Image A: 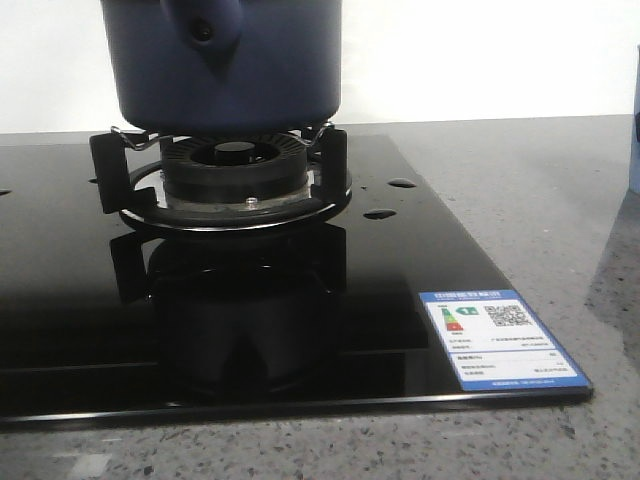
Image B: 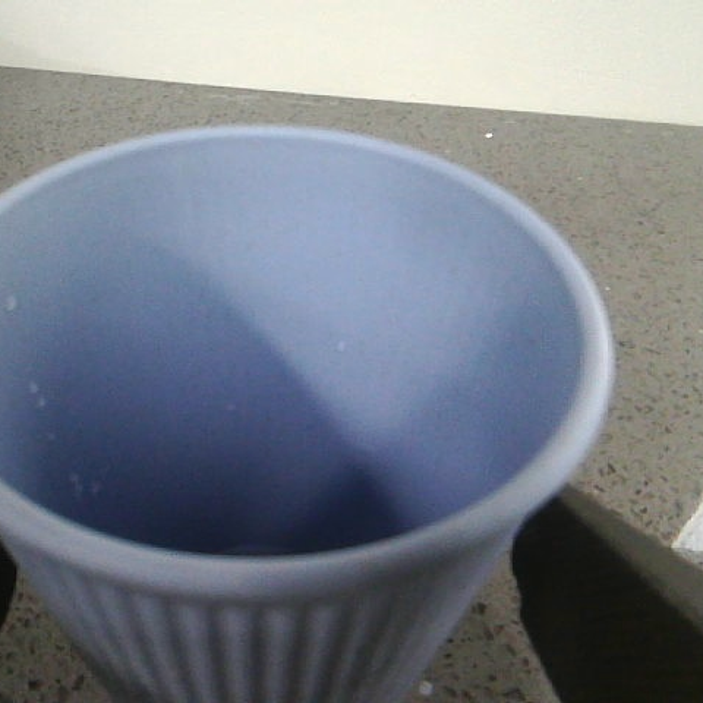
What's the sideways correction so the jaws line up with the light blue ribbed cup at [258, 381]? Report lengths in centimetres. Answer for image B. 0.5 cm to the left.
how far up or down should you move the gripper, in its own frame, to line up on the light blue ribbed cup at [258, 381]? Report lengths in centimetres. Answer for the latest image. 1.7 cm up.
